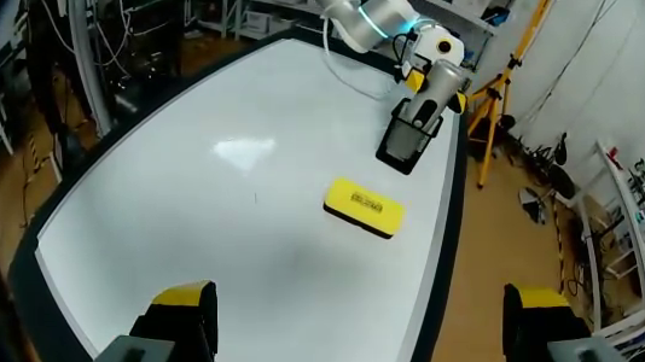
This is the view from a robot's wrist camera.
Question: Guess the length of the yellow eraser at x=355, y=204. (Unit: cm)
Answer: ~10.7cm.

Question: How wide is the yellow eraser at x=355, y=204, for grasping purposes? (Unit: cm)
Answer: ~5.2cm.

